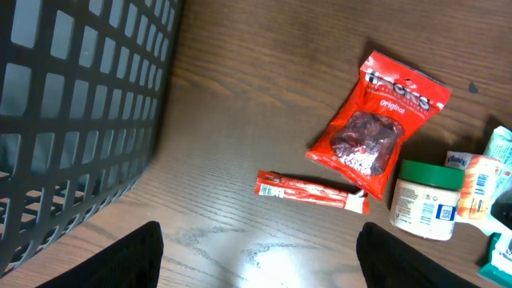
Q1. fingertips—the red bag located at (398,97) distance? Reply in plain English.
A1. From the end effector fingertips to the red bag located at (398,97) it is 29.2 cm.

